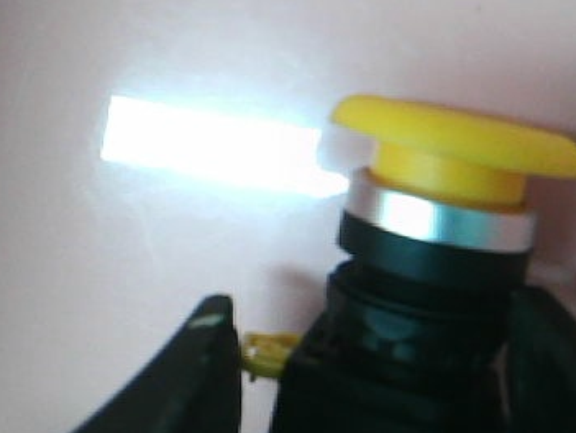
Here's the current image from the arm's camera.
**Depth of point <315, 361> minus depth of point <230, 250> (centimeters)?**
approximately -3.6 centimeters

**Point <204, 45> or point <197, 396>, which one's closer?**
point <197, 396>

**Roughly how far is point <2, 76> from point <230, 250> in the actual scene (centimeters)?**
approximately 5.2 centimeters

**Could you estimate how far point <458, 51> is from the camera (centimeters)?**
approximately 14.0 centimeters

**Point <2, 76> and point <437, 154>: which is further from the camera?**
point <2, 76>

